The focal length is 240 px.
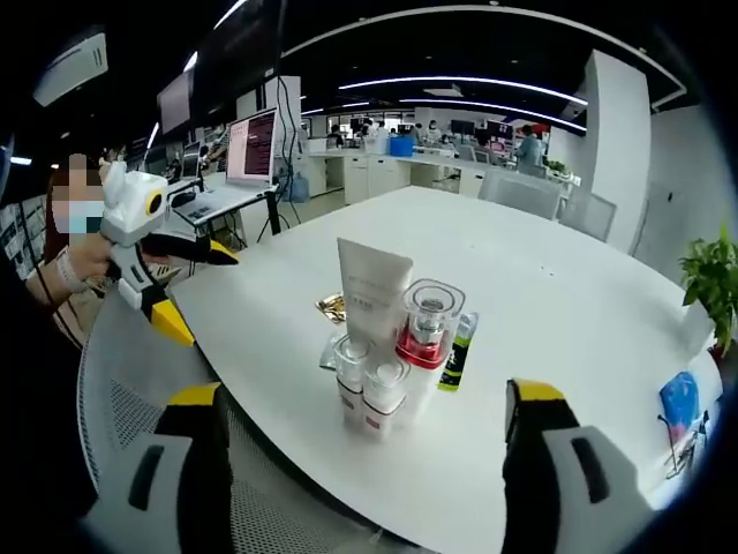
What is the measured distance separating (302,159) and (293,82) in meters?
2.04

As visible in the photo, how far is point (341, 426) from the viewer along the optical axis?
0.22m

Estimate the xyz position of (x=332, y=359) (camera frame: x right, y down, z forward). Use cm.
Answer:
(-4.5, 10.8, 30.3)

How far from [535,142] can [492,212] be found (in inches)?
130.47

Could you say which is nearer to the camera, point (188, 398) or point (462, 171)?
point (188, 398)

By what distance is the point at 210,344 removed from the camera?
313 millimetres

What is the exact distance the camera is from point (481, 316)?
1.190ft

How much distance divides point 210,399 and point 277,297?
358 mm

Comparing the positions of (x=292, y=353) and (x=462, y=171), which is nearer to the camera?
(x=292, y=353)

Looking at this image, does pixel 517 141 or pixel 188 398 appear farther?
pixel 517 141

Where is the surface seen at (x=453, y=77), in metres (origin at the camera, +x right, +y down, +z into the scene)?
(1.686, -3.865, 3.304)

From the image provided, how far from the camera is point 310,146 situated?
332.8 centimetres

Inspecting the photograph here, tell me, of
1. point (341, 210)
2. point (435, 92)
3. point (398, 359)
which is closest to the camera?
point (398, 359)

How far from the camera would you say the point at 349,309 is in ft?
0.63

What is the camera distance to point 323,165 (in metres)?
3.60

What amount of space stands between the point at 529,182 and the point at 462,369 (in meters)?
1.14

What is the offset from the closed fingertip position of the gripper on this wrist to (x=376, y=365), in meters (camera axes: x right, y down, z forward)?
(-0.005, 0.006, 0.034)

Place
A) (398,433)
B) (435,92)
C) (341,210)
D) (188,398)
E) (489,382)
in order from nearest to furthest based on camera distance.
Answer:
(188,398)
(398,433)
(489,382)
(341,210)
(435,92)

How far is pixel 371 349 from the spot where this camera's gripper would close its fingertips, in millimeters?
47

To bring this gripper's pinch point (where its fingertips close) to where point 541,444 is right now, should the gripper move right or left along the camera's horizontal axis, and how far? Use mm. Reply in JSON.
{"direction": "right", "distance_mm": 42}

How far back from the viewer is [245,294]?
0.42m

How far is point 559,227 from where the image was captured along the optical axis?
0.76 m

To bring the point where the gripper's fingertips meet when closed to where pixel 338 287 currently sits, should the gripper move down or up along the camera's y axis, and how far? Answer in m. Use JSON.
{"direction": "up", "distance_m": 0.035}

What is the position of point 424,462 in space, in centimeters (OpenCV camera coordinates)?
(5.7, 18.3, 18.4)

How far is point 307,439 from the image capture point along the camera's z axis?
0.21 m

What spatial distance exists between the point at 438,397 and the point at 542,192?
115.5cm

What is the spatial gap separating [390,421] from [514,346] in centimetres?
23.7
